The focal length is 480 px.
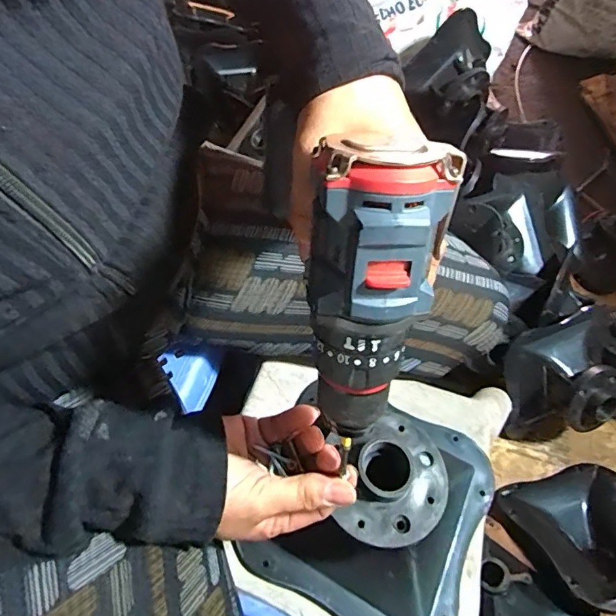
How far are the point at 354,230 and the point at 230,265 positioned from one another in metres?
0.262

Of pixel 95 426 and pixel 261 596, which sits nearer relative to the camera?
pixel 95 426

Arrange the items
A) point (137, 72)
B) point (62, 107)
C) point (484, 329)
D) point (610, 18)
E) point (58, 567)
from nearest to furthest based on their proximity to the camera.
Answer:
point (62, 107)
point (137, 72)
point (58, 567)
point (484, 329)
point (610, 18)

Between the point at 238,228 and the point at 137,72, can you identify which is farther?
the point at 238,228

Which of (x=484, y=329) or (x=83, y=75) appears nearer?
(x=83, y=75)

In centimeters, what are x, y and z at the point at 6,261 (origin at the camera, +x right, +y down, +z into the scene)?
(-11.4, -1.8, 18.3)

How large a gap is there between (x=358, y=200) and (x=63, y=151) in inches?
4.77

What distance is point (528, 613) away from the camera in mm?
578

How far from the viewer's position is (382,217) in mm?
189

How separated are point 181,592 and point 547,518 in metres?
0.566

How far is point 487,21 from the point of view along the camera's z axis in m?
0.793

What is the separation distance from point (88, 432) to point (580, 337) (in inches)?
25.01

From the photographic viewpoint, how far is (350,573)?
401 mm

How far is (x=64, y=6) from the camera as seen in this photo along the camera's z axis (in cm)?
18.2

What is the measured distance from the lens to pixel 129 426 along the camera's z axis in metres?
0.299

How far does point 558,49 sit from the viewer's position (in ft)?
4.656

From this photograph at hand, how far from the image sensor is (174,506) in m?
0.287

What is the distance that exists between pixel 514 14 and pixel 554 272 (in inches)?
18.87

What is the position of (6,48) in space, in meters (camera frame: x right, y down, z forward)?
(-0.111, -0.096, 0.169)

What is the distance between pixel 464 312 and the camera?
456mm

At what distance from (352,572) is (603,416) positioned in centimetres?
44.1

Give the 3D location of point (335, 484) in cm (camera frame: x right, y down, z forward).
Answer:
(1.7, 10.6, 31.0)

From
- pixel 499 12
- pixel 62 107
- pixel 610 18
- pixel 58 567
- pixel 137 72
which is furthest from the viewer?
pixel 610 18
